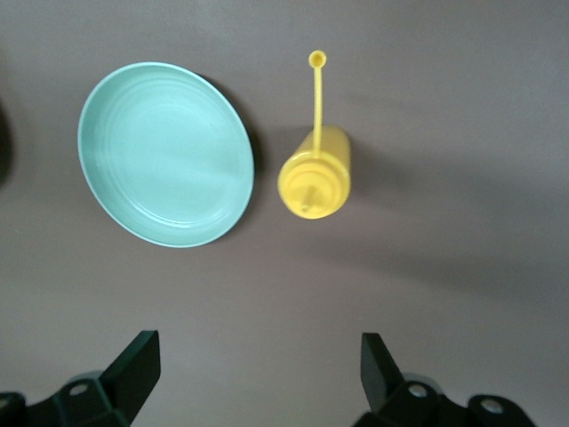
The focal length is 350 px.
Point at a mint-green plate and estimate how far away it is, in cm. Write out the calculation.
Pixel: (166, 156)
Endpoints: (122, 67), (209, 241)
Apparent span = sqrt((209 - 122)^2 + (241 - 67)^2) = 195 px
Actual span: about 19.9 cm
Depth = focal length * actual span / apparent span = 350 * 19.9 / 195 = 35.7 cm
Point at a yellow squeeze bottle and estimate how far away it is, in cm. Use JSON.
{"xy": [315, 175], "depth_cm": 21.4}
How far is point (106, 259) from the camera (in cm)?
46.0
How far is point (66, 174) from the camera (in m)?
0.422
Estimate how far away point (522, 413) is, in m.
0.095
